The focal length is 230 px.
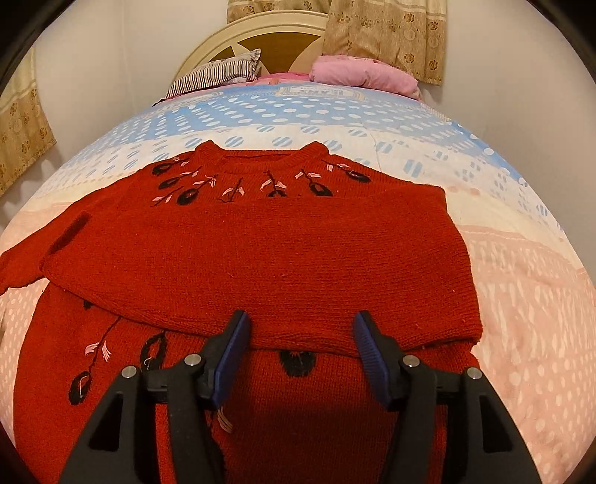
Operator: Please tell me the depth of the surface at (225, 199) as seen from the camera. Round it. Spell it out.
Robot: Nineteen centimetres.
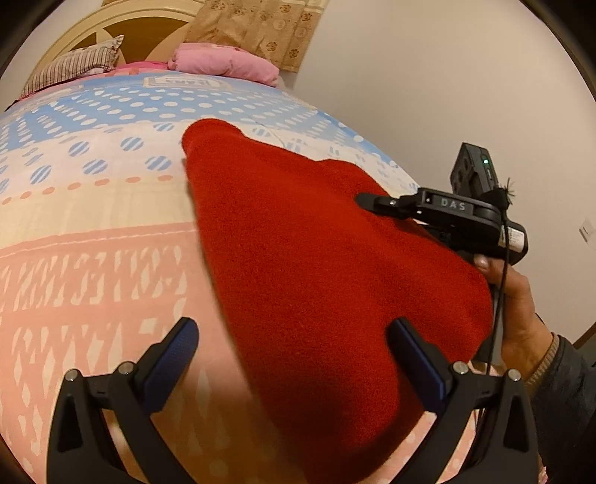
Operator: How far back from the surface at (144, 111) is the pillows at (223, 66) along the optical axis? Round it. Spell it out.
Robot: Forty-five centimetres.
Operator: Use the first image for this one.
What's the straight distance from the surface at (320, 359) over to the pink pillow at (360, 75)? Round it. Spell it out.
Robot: One hundred fifteen centimetres.
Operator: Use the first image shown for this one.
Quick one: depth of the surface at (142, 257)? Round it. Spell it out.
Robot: Fourteen centimetres.
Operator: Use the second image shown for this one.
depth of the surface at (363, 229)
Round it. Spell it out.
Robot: Fifteen centimetres.
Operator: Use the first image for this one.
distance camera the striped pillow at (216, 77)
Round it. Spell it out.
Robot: One hundred centimetres.
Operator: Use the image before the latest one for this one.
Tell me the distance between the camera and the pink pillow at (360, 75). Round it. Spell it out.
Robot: Seventy-eight centimetres.
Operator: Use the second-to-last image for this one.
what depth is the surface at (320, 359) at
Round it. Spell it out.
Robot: Ten centimetres.
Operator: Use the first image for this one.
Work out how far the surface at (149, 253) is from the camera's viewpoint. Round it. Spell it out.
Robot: Fifteen centimetres.
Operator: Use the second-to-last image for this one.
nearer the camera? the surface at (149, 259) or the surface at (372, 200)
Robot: The surface at (149, 259).
